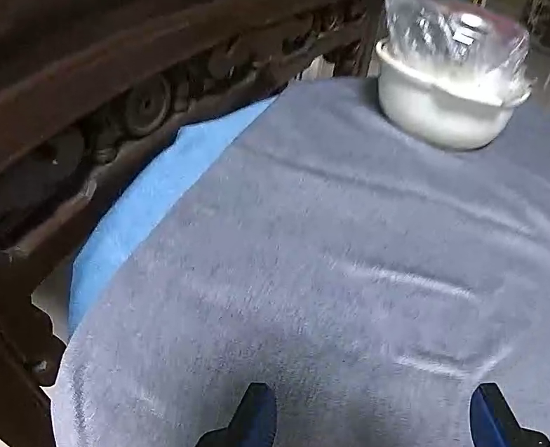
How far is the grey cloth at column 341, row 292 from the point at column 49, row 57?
~10.1 inches
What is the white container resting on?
The grey cloth
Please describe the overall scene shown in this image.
A slightly wrinkled grey cloth covers most of the view, with a strip of blue material showing along its left edge. Dark, ornately carved wood runs along the left and top, and a white container holding clear plastic sits at the upper right. Two dark gripper tips are visible at the bottom edge.
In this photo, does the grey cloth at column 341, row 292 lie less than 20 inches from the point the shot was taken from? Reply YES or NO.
YES
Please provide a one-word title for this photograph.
Fabric
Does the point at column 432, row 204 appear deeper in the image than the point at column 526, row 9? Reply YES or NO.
NO
